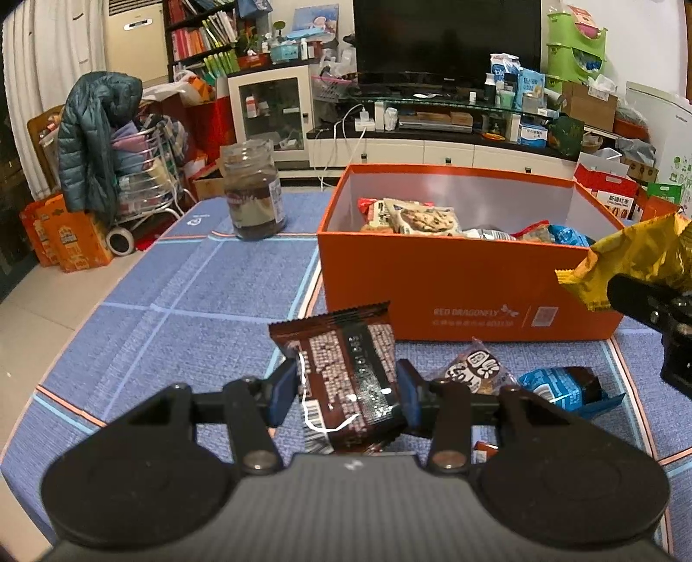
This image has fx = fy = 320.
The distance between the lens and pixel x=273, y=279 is 35.9 centimetres.
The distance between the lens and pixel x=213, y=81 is 145.6 centimetres.
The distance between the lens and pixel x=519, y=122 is 126.1 centimetres.
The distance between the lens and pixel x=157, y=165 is 109.6 centimetres.
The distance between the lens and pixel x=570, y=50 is 111.5 centimetres.
